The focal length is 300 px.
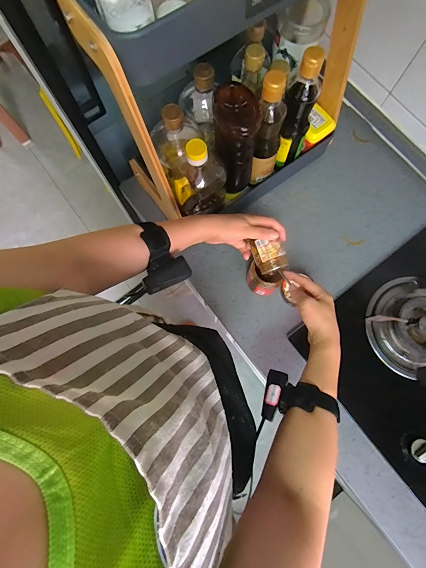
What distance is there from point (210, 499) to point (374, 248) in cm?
60.9

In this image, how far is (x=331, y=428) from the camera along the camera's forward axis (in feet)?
1.19

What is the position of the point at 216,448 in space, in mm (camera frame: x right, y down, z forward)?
(3, 139, 250)

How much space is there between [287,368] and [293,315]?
4.20 inches

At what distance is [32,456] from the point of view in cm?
16.0

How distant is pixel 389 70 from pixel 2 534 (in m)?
0.85

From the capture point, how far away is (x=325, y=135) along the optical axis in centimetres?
62.2

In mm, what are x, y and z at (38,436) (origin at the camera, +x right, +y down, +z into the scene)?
(-98, 85, 166)

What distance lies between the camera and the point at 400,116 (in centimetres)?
65.4

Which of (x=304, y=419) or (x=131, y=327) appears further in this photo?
(x=304, y=419)

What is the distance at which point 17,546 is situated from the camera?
0.450 feet

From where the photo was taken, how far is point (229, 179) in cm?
57.3

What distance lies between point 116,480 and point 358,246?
2.090 feet

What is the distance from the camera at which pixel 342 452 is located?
22.06 inches

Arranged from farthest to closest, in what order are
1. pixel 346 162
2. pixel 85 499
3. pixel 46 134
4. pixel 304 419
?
pixel 46 134, pixel 346 162, pixel 304 419, pixel 85 499

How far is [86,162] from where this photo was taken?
1.43 metres

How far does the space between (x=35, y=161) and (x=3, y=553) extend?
1.73 metres

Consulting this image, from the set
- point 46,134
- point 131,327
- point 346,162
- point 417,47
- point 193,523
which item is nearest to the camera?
point 193,523

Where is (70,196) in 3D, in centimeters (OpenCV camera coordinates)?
(-70.3, -43.1, 145.6)

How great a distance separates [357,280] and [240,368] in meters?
0.76

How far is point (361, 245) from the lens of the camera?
2.139 feet

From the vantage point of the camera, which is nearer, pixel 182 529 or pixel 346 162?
pixel 182 529
